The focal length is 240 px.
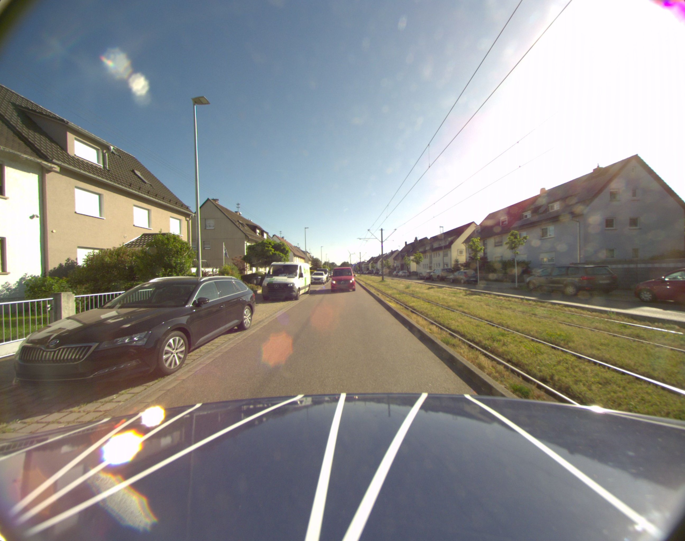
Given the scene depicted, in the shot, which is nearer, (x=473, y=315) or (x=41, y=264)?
(x=473, y=315)

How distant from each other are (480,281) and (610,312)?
15.7 metres

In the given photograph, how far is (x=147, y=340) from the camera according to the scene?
339cm

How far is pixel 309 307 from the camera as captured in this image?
11.5m

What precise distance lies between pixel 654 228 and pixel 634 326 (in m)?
27.1

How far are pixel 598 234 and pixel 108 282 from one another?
119 ft

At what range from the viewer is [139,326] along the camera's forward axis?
143 inches

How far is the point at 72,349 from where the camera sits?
3.00 m

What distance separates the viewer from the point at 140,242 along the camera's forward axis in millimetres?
13598

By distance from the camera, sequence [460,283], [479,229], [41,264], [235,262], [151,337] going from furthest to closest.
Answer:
[479,229] > [460,283] > [235,262] > [41,264] > [151,337]

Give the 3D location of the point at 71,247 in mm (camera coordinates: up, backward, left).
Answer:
(1147, -10618, 12039)

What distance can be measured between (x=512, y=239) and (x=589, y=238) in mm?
10902

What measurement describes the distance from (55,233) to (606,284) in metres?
26.0

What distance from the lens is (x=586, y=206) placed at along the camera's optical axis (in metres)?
22.8

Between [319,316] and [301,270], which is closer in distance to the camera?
[319,316]

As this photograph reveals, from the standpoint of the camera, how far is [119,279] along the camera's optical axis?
993 cm

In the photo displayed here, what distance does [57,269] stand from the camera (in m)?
10.1

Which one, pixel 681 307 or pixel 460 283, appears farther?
pixel 460 283

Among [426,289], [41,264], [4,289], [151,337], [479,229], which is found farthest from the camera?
[479,229]

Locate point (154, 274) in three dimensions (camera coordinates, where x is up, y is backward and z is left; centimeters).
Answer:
(-4, -836, 658)

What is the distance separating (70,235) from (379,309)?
1396 centimetres

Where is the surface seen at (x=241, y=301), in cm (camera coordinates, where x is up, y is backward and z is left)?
(-74, -637, 271)

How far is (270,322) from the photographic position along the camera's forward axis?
8.32m
